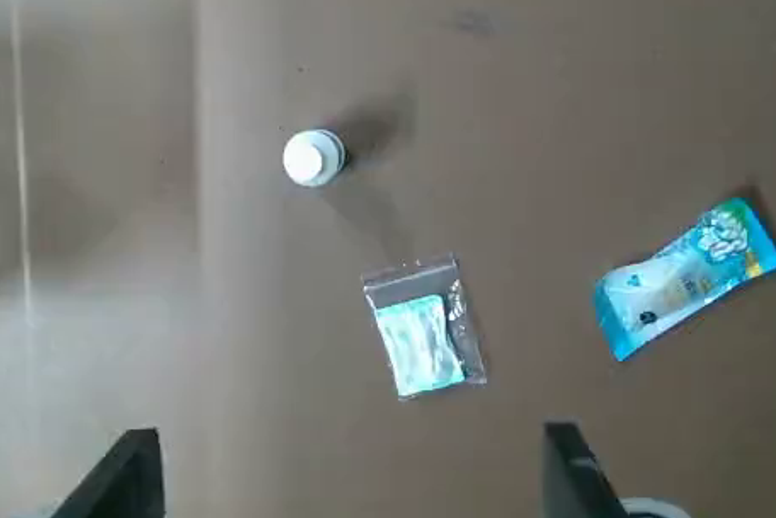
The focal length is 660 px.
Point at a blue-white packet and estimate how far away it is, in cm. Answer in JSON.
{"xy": [642, 299], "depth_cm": 60.3}
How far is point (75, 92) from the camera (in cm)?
60.4
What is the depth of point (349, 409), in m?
0.636
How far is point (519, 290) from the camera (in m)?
0.616
